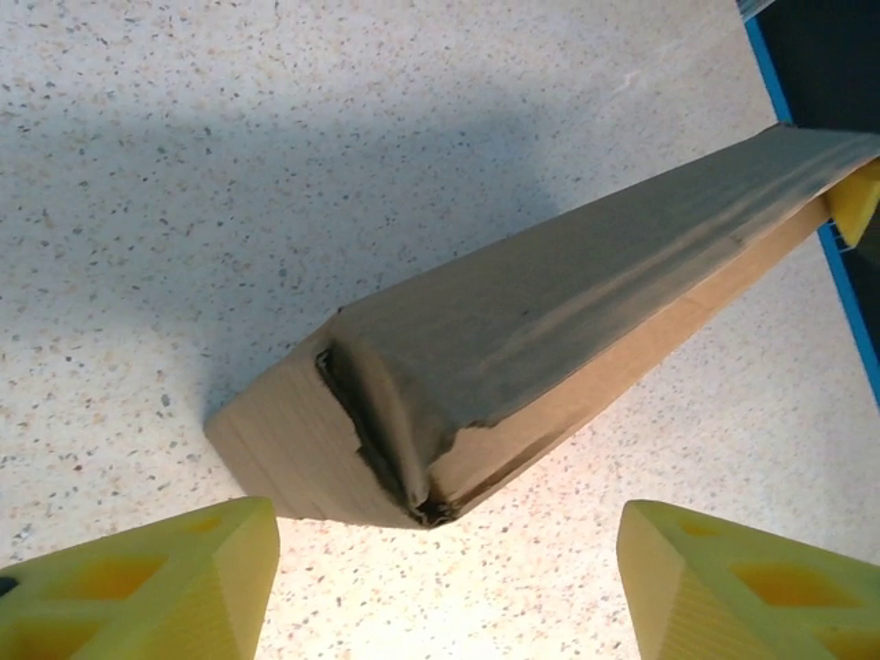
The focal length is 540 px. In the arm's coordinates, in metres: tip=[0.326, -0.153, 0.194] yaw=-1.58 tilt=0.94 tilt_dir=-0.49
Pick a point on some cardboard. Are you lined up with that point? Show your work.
Cardboard: pixel (444, 381)
Going straight down, the gripper lands at: (235, 513)
Offset right in the picture ≈ -0.002 m
Offset up in the picture ≈ 0.025 m
Picture right, in the arm's axes = (cos(yaw), sin(yaw)) = (cos(-1.58), sin(-1.58)) = (-0.009, -1.000)
Picture up, in the arm's axes = (-sin(yaw), cos(yaw)) = (1.000, -0.009)
Move = offset right × picture right + offset up × picture up = -0.002 × (-0.009, -1.000) + 0.025 × (1.000, -0.009) = (0.025, 0.002) m
Goal = tip + move = (0.326, -0.153) + (0.025, 0.002) = (0.351, -0.151) m
Distance to move = √(0.025² + 0.002²) = 0.025 m
Lined up (within 0.02 m)? 0.025 ≥ 0.02, so no
